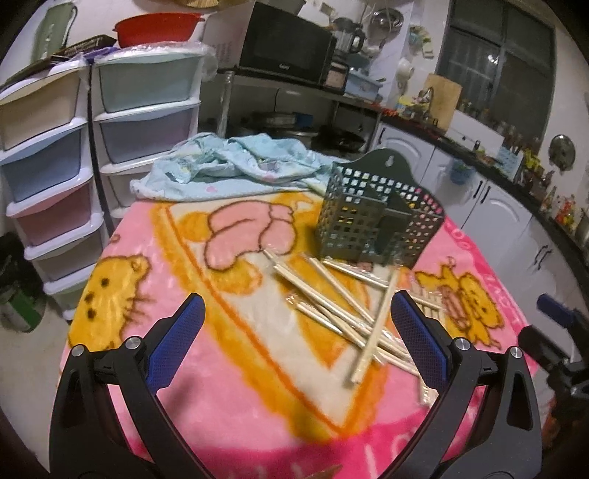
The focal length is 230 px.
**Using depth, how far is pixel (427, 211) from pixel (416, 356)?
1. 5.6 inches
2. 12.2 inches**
2

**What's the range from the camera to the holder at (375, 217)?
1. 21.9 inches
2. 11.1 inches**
2

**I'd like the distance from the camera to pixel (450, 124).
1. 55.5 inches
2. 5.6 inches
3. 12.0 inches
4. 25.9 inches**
1

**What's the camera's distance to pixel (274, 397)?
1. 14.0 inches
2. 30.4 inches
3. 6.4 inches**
3

